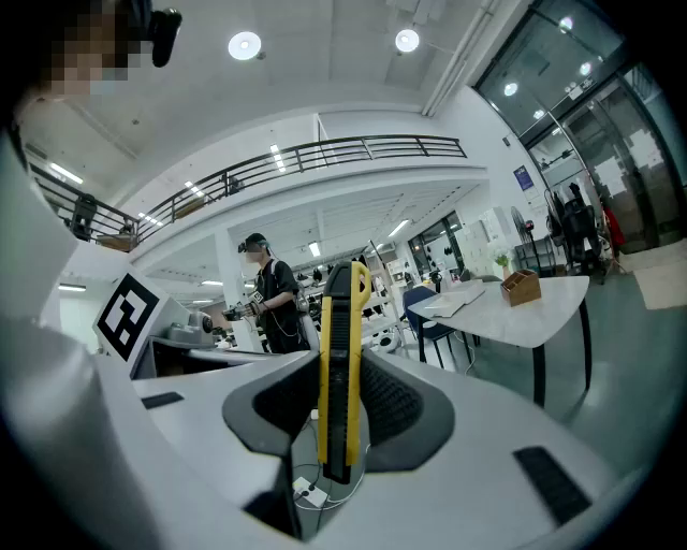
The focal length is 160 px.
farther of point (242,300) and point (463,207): Point (463,207)
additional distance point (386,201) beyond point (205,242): 1.37 meters
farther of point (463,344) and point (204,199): Point (204,199)
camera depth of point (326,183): 2.27 meters
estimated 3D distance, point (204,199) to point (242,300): 2.16 meters
